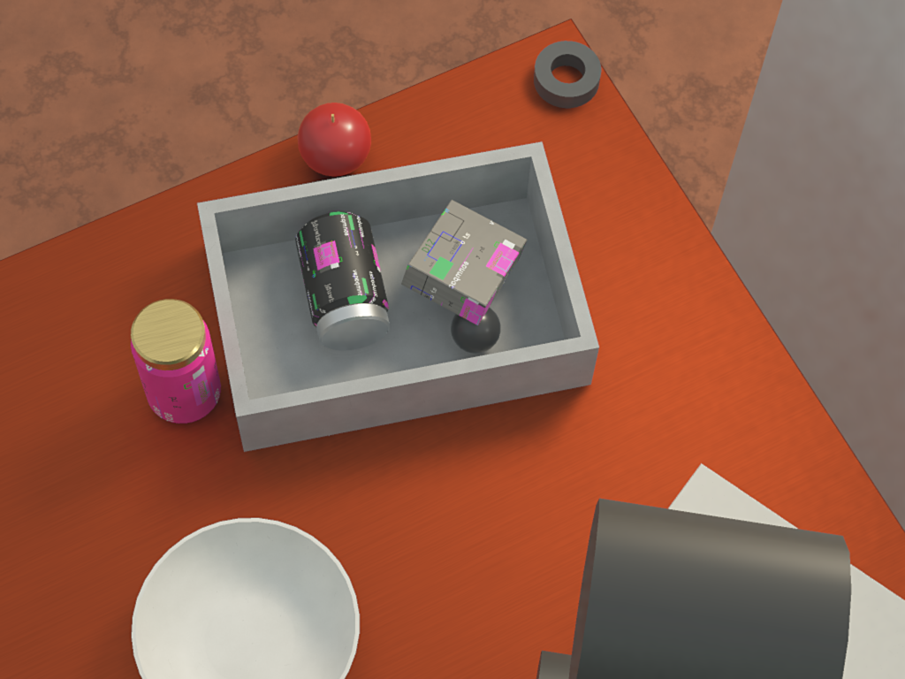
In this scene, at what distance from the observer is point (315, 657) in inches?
57.71

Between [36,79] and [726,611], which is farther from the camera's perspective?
[36,79]

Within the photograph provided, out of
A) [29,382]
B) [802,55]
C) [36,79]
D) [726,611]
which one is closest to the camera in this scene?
[726,611]

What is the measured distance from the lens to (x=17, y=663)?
4.814 ft

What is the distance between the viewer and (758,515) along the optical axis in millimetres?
1454

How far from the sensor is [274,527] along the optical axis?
1478 millimetres

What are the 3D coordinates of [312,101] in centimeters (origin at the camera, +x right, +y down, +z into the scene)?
(-19.4, -33.0, 256.5)

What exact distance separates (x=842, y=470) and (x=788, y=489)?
0.163 feet

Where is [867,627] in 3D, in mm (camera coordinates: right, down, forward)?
(318, 220, 1417)

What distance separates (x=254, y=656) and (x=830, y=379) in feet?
3.337

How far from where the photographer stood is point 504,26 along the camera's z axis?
2.626 meters

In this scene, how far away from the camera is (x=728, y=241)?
7.759ft

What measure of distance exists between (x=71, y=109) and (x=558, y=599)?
1.327 meters

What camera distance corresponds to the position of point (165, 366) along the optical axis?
1454mm

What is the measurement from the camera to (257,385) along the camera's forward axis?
157.1cm

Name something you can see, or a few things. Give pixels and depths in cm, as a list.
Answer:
- jar [343,280]: 154.2 cm

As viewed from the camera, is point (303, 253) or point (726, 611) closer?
point (726, 611)

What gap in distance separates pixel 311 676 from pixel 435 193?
43.3 centimetres
